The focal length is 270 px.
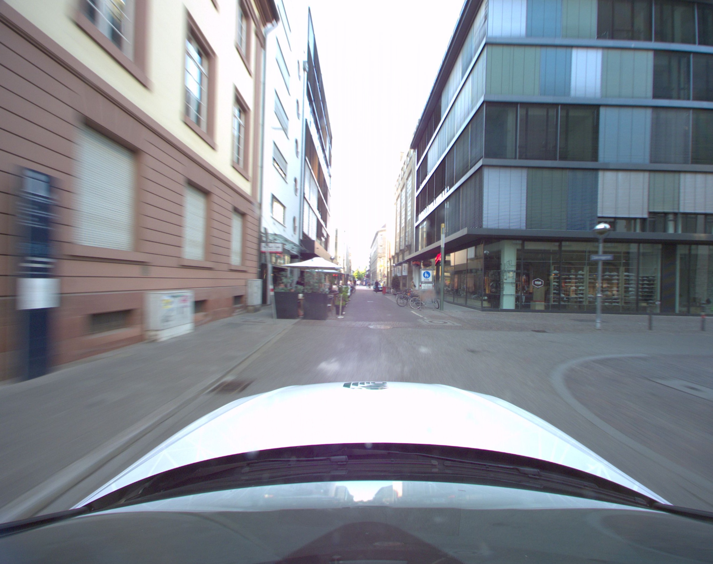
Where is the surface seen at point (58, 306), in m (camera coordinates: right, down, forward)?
(-4.52, 0.39, 3.98)

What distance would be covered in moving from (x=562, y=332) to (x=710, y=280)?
1381 cm

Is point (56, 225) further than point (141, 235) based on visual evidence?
No

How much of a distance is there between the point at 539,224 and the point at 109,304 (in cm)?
1669

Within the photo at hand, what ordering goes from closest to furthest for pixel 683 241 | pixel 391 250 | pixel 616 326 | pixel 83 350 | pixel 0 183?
pixel 0 183
pixel 83 350
pixel 616 326
pixel 683 241
pixel 391 250

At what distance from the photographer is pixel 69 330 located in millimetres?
4332

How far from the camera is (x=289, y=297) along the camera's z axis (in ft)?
32.8

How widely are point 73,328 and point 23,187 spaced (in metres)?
2.16

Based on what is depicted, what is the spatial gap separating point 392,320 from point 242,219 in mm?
7464

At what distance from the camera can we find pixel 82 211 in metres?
4.63

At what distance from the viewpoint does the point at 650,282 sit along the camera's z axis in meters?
14.1

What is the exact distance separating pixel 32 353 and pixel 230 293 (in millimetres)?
6164

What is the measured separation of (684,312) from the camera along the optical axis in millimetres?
14222

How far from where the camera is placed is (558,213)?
13.7 m

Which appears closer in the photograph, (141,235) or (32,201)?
(32,201)

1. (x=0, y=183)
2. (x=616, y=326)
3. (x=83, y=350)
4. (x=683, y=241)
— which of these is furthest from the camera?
(x=683, y=241)

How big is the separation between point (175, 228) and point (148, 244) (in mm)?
986

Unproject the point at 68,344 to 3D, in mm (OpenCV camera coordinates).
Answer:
(-4733, 1028, 4313)

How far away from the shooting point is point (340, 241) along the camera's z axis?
77964 millimetres

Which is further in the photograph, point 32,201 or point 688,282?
point 688,282

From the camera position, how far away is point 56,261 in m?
3.87

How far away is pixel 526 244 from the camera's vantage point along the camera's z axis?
563 inches

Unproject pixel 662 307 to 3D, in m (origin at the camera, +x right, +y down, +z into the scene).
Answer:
(15.73, 1.38, 13.92)
